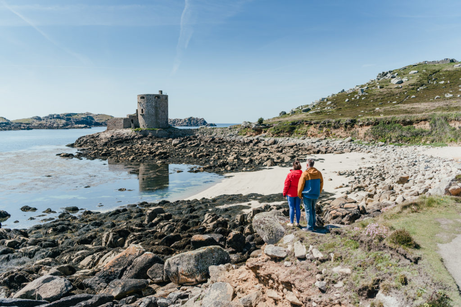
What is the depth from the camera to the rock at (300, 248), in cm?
565.2
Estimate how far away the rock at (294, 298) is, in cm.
496.5
